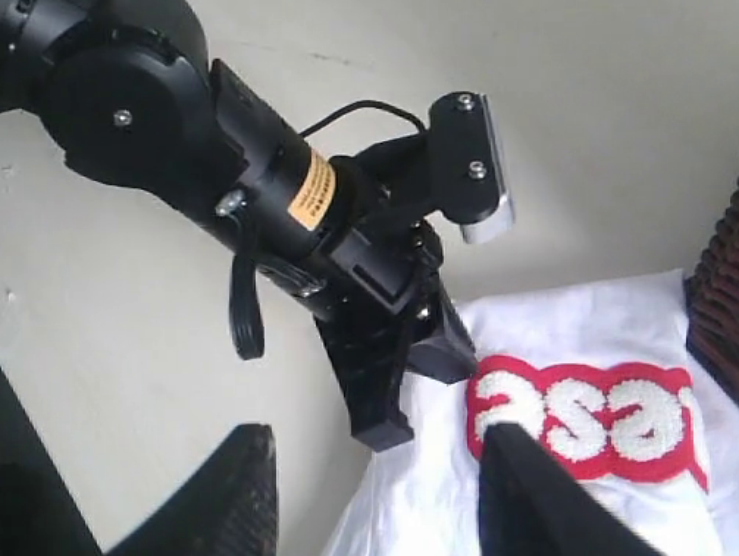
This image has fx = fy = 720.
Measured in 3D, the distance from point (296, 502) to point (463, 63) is 37.1 centimetres.
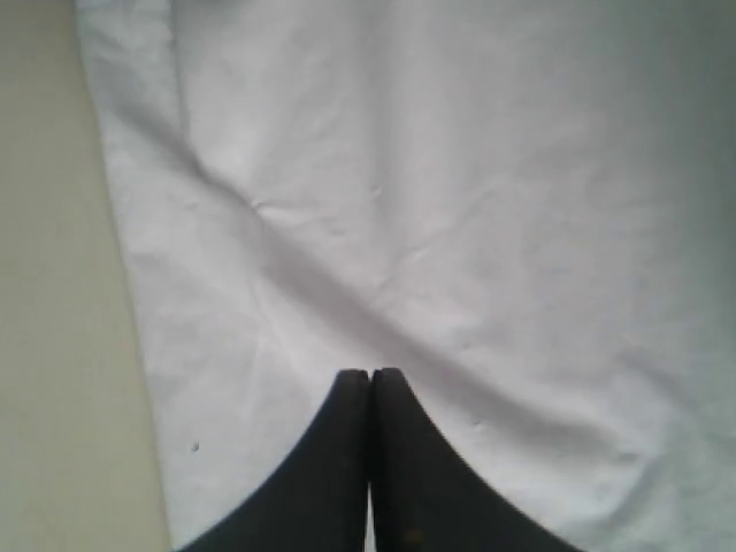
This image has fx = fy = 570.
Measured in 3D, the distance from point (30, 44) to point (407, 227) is 20.5 centimetres.
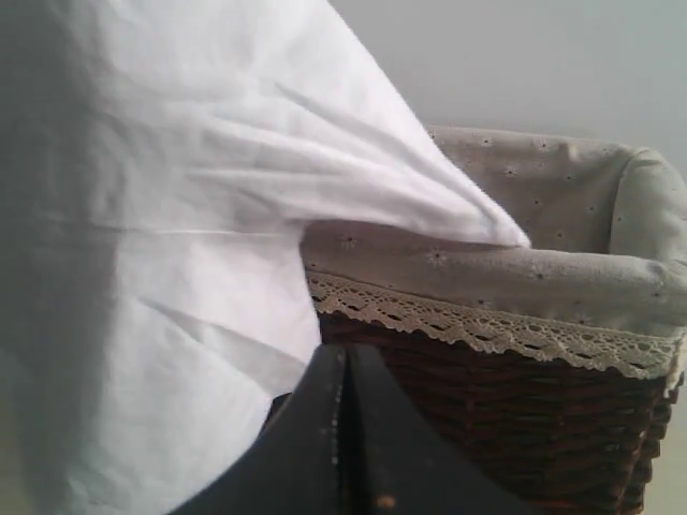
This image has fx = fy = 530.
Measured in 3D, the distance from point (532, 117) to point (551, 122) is 1.5 centimetres.
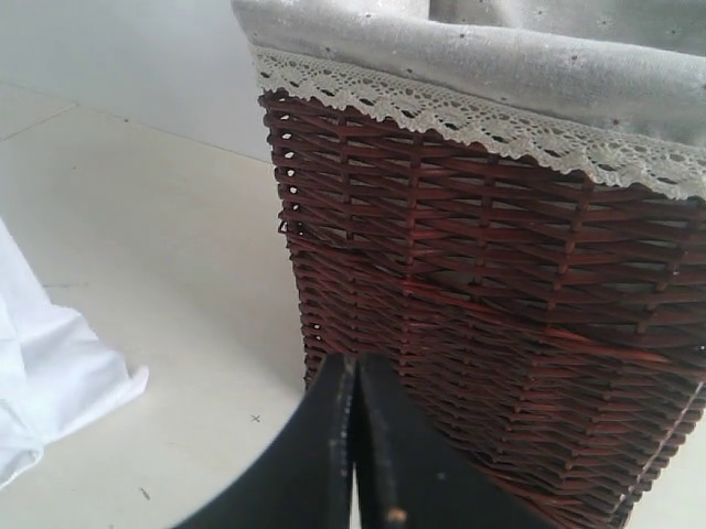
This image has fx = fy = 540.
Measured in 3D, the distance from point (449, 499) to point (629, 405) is 29.0 centimetres.
